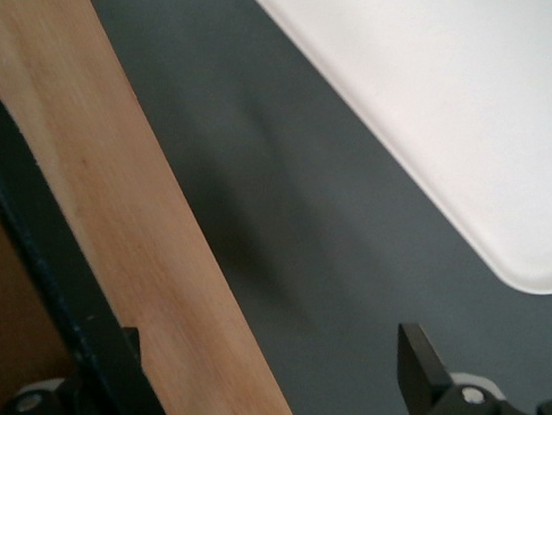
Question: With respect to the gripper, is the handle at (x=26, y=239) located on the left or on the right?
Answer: left

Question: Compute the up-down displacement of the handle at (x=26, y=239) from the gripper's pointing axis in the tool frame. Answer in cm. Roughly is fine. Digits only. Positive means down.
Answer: -5

